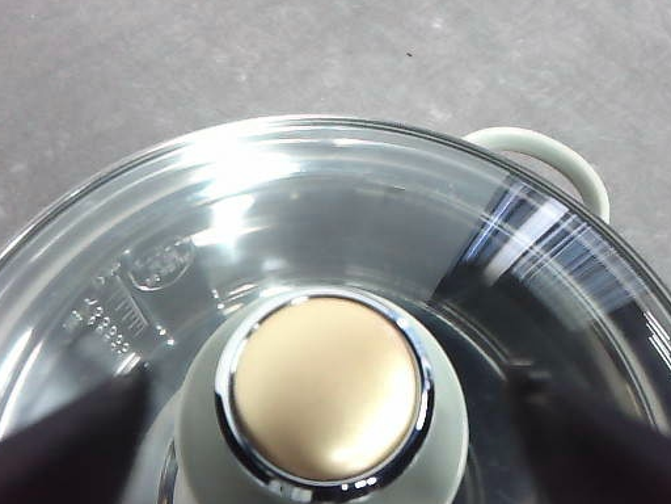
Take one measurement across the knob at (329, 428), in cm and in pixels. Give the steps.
Physical size ≈ 7.1 cm
Opposite edges: (176, 428), (465, 428)
Size in pixels = 465 - 176 = 289 px
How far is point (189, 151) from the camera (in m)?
0.22
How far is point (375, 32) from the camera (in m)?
0.45
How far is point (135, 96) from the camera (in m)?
0.41
